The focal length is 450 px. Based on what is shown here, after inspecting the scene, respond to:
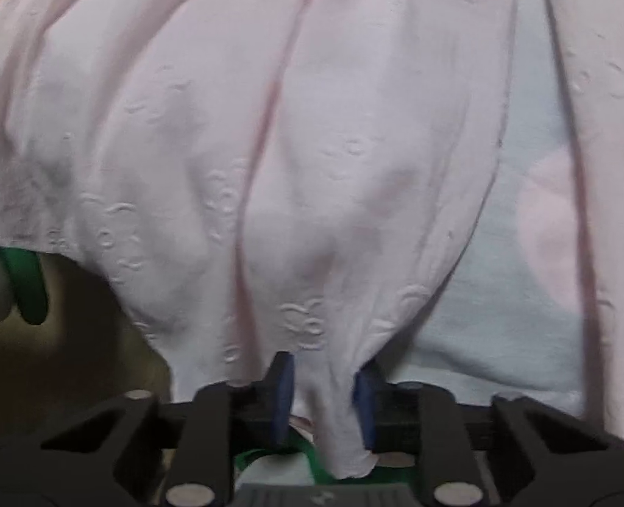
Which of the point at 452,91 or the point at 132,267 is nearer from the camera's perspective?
the point at 452,91

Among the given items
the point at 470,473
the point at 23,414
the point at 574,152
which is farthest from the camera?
the point at 23,414

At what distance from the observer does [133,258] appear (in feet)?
0.597

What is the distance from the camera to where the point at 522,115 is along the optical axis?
0.475ft

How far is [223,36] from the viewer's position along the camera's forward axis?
0.168 meters

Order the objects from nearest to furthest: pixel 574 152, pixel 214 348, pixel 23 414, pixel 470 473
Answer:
pixel 470 473 < pixel 574 152 < pixel 214 348 < pixel 23 414

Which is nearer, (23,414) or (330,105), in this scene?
(330,105)

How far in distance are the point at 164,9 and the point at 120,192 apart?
0.089 m

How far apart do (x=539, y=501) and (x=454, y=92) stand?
129mm

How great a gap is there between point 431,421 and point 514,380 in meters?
0.067

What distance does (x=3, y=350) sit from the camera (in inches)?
30.11

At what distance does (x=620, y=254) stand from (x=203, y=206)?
0.469 ft

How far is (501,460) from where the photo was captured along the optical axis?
0.075 meters

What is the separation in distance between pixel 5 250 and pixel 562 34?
0.574 m

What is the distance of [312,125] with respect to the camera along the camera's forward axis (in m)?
0.149

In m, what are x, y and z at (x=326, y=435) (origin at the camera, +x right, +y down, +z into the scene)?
(0.004, 0.055, 0.132)

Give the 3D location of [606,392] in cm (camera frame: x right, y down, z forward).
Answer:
(8.6, 4.1, 11.0)

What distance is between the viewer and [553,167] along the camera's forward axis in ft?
0.449

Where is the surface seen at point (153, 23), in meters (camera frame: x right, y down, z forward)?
(-0.074, -0.106, 0.185)

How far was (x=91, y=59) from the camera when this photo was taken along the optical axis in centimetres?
19.7

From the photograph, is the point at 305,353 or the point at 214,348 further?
the point at 214,348

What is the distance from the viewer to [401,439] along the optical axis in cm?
9.0

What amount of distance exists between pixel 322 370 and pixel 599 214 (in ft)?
0.317
